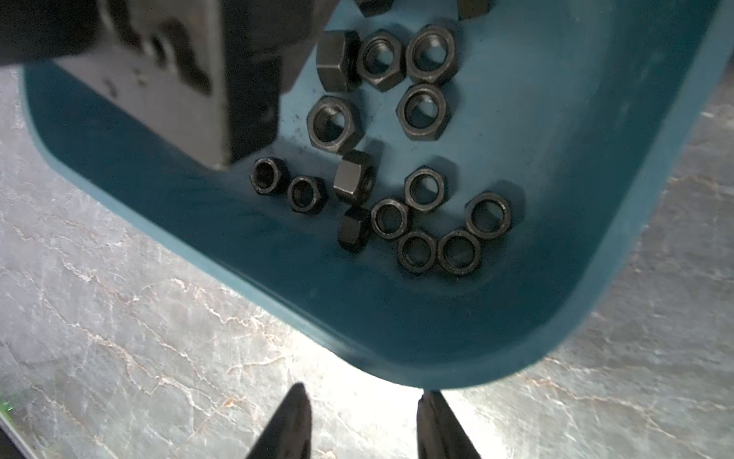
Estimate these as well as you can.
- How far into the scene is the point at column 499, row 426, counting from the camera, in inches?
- 5.6in
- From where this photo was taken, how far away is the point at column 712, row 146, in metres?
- 0.115m
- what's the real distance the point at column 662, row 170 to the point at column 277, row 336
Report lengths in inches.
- 6.7in
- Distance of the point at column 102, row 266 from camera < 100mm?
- no
